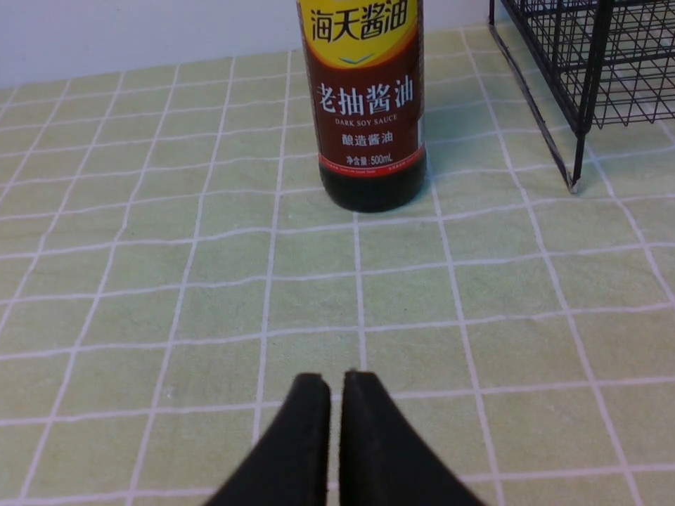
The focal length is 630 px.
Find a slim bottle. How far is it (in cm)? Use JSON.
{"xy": [363, 34], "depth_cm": 28.5}
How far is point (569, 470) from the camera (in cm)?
24.3
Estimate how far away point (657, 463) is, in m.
0.242
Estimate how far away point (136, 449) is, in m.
0.268
